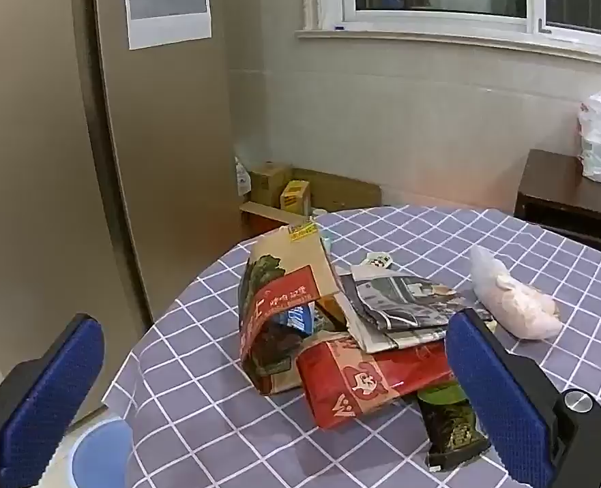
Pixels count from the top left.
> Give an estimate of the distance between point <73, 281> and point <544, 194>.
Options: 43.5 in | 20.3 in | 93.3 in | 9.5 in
43.5 in
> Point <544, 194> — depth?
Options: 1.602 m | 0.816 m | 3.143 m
0.816 m
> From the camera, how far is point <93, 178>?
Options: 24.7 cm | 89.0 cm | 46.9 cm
89.0 cm
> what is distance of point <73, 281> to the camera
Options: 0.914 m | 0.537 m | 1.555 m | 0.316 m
0.914 m
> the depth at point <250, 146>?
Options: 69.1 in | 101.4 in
69.1 in
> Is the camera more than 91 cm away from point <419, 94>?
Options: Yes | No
Yes
